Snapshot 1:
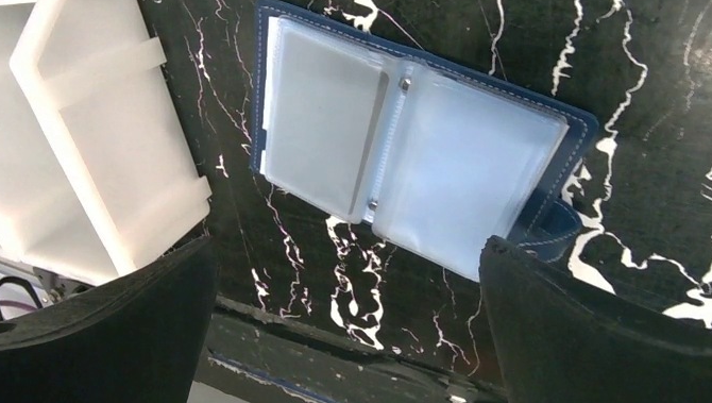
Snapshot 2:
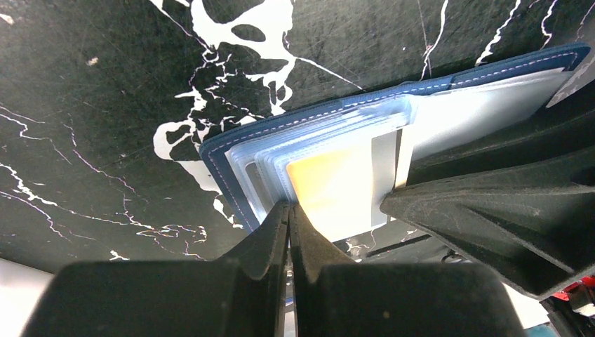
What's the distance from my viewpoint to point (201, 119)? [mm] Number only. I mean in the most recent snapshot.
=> 107
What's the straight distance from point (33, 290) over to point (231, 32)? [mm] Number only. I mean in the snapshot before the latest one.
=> 442
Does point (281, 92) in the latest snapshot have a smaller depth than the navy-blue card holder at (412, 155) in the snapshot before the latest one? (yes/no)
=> yes
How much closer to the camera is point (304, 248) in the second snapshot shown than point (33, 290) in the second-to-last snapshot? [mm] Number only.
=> 419
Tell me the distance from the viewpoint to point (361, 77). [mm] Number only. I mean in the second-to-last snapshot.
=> 201
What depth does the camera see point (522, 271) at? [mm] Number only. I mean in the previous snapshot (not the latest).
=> 113
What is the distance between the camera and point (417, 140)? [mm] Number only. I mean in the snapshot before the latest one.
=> 209
